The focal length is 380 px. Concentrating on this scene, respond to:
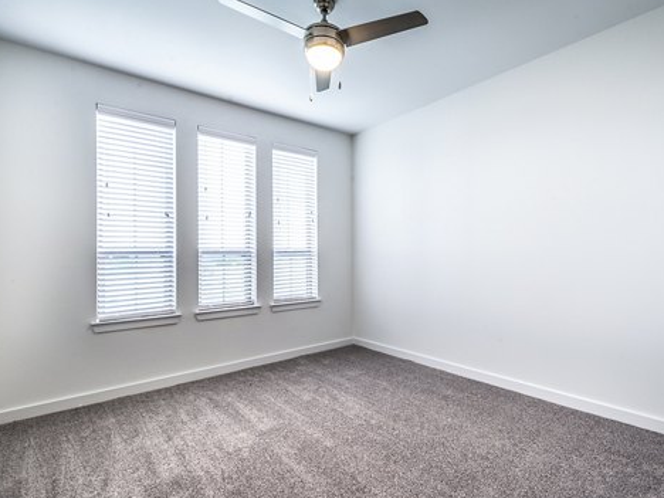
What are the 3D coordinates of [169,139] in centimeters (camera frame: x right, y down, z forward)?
(-147, -99, 354)

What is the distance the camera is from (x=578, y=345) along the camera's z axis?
2.81m

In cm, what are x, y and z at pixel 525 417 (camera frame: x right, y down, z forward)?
(142, 124, 268)

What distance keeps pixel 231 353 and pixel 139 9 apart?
116 inches

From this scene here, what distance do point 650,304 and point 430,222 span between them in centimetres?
199

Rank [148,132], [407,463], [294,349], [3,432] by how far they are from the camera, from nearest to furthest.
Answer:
1. [407,463]
2. [3,432]
3. [148,132]
4. [294,349]

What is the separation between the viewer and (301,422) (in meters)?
2.72

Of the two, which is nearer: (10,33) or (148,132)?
(10,33)

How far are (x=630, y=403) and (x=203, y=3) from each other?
3898 millimetres

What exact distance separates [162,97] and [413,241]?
9.24ft

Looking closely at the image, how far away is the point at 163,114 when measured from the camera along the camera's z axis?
350 centimetres

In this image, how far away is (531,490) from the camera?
1864 mm

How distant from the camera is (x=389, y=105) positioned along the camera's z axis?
3.98 meters

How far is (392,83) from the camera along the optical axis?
3449 mm

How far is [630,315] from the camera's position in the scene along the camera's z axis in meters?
2.54

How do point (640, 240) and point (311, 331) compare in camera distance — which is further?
point (311, 331)

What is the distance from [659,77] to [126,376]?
458 cm

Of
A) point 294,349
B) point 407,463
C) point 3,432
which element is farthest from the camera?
point 294,349

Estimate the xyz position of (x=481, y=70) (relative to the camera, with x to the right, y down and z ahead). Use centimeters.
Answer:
(129, -154, 324)

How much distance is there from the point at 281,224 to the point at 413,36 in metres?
2.32

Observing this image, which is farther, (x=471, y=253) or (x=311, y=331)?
(x=311, y=331)

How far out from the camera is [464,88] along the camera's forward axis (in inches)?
142

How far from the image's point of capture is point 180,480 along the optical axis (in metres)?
2.05
